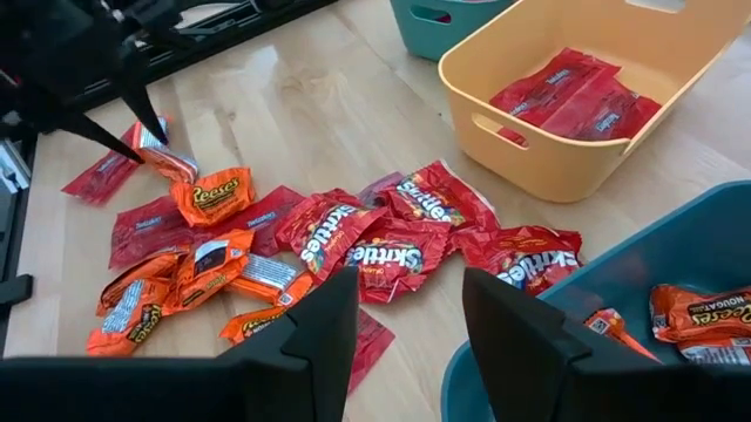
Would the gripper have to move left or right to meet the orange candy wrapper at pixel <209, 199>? Left.
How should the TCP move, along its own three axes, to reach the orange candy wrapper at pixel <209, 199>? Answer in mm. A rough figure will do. You'd move 159 millimeters left, 51 millimeters down and 223 millimeters forward.
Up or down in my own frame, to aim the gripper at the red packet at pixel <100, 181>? In the tool frame, pointing straight at the red packet at pixel <100, 181> requires the gripper to move down.
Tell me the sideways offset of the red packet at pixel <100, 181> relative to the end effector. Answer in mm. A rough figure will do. 307 millimeters left, more or less.
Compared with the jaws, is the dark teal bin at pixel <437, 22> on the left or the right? Going by the photo, right.
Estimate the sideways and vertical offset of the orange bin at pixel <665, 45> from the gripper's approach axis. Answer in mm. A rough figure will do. The sideways and vertical offset from the gripper's axis to the orange bin at pixel <665, 45> is 232 millimeters right and 77 millimeters up.
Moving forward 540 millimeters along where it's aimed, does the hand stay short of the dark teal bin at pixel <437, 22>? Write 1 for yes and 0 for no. 0
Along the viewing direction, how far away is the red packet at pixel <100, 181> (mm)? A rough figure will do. Approximately 404 millimeters.
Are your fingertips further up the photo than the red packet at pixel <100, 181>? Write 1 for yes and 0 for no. 0.
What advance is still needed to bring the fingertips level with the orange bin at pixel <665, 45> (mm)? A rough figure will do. Estimated 253 millimeters.
